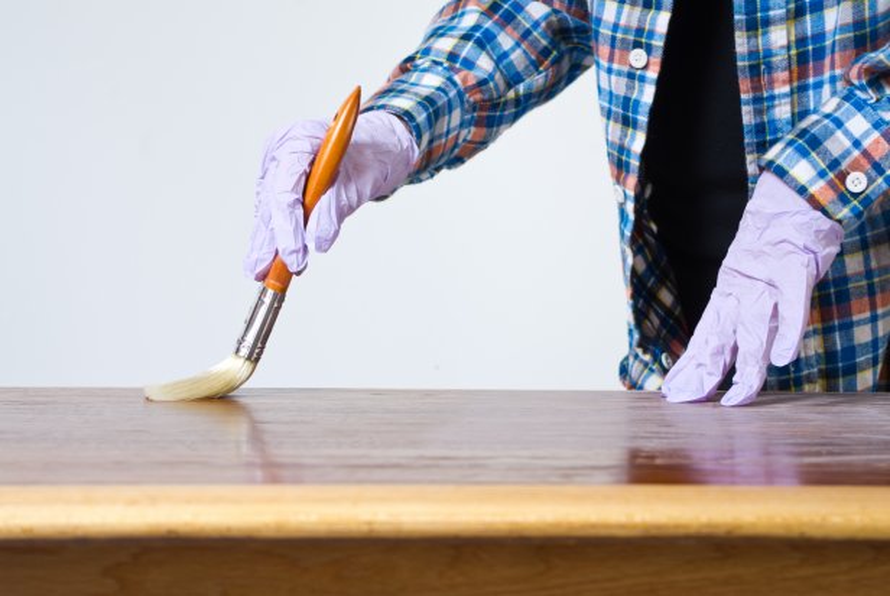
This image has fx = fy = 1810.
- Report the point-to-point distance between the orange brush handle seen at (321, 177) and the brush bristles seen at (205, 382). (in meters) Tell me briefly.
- Estimated: 0.17 meters.
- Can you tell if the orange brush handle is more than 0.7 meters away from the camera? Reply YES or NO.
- YES
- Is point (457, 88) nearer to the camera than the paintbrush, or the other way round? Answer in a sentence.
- The paintbrush is closest.
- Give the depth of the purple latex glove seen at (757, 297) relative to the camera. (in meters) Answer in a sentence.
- The purple latex glove seen at (757, 297) sits about 1.30 meters away.
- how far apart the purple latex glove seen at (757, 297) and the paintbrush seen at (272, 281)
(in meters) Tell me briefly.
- 0.35 meters or so.
